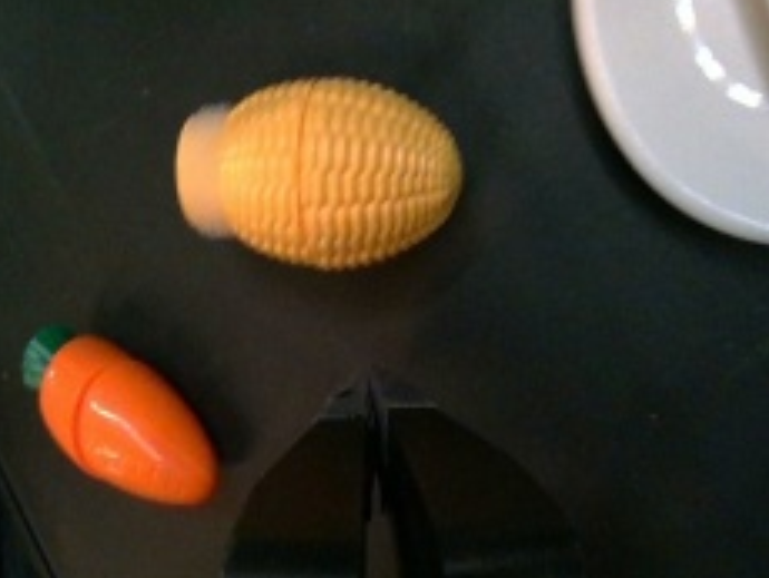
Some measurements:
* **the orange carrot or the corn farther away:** the orange carrot
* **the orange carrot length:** 3.0 inches
